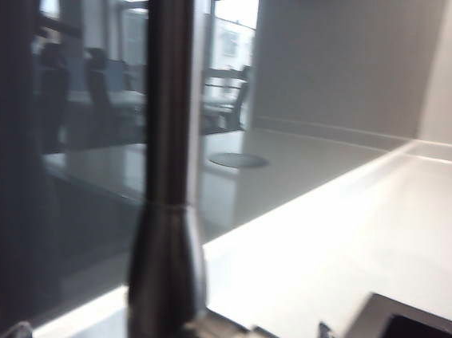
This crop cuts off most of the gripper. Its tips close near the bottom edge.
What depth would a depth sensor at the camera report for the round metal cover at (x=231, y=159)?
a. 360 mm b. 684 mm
a
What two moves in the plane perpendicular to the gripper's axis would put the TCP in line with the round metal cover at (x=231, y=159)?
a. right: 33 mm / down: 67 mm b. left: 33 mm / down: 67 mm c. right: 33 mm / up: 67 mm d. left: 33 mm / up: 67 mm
a
